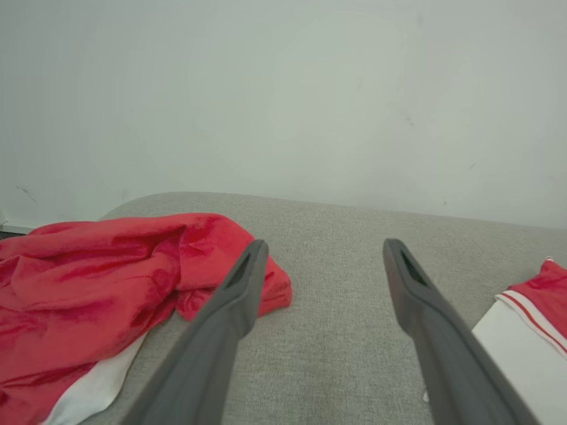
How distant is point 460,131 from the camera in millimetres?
544

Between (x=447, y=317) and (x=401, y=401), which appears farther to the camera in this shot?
(x=401, y=401)

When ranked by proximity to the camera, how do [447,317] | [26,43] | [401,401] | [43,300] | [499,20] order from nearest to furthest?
1. [447,317]
2. [401,401]
3. [43,300]
4. [499,20]
5. [26,43]

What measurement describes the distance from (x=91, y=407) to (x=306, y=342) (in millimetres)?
122

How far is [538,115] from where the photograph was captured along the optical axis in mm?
506

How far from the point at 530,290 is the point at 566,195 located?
573 mm

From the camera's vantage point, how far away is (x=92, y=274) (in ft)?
0.692

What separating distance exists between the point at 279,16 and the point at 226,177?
33.5 centimetres

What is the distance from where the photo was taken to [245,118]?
59.7cm

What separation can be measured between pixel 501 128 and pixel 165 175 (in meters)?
0.720

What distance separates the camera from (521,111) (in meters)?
0.506

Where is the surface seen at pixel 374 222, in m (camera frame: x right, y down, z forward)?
(0.110, 0.012, 0.348)

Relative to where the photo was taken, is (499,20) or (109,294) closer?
(109,294)

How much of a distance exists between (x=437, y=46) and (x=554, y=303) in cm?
46.3

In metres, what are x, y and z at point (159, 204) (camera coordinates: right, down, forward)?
(-0.160, -0.010, 0.398)

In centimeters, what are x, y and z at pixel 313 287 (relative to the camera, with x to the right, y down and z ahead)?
(2.4, 6.2, 24.0)

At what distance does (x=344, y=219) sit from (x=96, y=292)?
25.1cm

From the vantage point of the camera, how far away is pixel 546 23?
0.431 meters

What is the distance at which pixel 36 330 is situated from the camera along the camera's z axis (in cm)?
18.8

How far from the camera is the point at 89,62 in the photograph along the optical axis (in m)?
0.587

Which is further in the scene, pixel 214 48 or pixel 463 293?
pixel 214 48

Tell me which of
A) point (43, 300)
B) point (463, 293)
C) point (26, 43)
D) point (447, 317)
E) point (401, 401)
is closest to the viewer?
point (447, 317)

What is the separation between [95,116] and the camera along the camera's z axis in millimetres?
643
